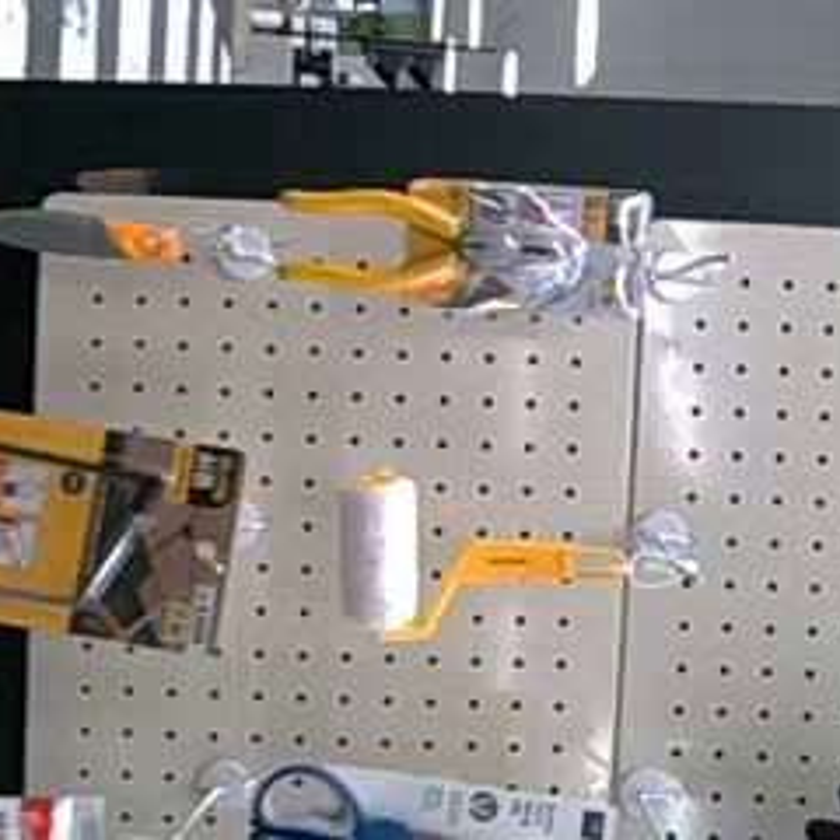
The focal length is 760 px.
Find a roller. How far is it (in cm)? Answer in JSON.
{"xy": [383, 498], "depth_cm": 39.3}
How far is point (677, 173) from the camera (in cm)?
53.8
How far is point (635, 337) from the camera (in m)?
0.503
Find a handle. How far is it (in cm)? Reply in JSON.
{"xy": [50, 232], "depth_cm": 40.8}
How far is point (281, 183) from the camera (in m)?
0.540
